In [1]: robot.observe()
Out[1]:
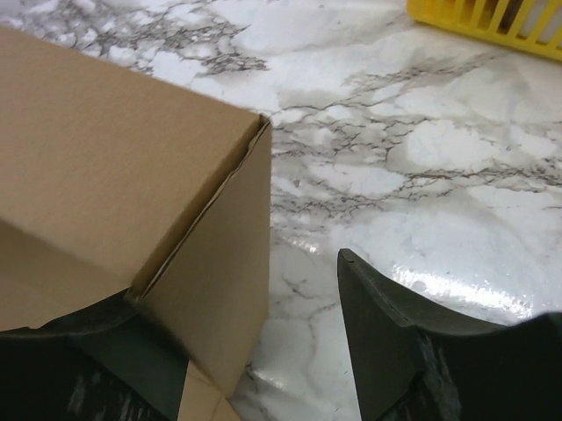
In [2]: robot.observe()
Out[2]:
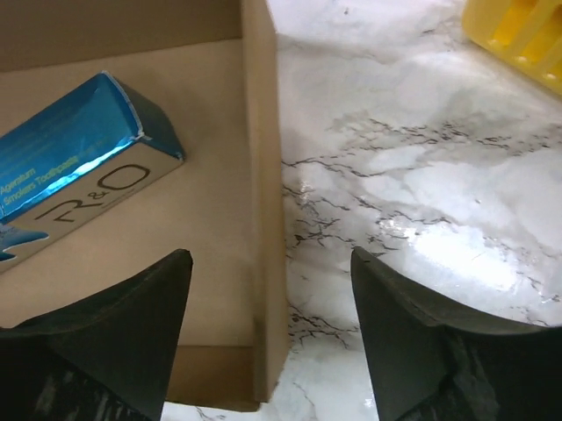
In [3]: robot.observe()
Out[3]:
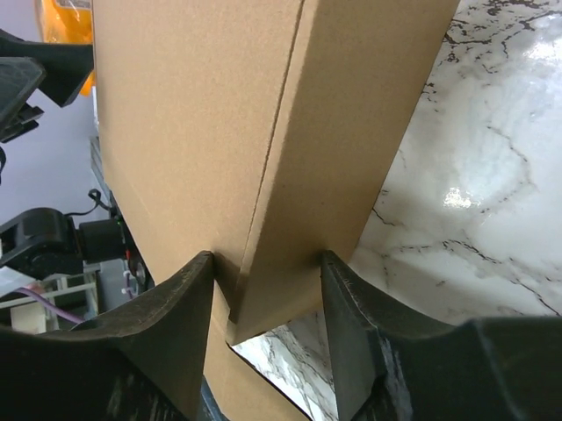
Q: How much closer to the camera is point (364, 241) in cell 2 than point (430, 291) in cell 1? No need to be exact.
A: 62 millimetres
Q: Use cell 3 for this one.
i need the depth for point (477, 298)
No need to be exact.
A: about 121 millimetres
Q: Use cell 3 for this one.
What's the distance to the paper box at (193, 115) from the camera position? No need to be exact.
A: about 144 millimetres
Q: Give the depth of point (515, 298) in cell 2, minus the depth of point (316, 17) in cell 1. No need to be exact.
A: -155 millimetres
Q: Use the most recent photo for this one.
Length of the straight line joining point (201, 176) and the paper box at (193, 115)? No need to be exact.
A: about 26 millimetres
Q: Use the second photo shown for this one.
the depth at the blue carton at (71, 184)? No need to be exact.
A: about 162 millimetres
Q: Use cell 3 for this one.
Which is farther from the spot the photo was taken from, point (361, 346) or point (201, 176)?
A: point (201, 176)
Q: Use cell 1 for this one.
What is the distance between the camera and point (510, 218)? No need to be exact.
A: about 248 millimetres
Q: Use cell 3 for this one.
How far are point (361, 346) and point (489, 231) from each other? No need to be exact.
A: about 79 millimetres
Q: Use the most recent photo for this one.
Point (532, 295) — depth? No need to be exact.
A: about 107 millimetres
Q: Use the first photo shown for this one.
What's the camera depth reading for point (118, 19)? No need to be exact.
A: about 379 millimetres
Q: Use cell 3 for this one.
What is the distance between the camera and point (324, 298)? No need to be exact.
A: about 112 millimetres
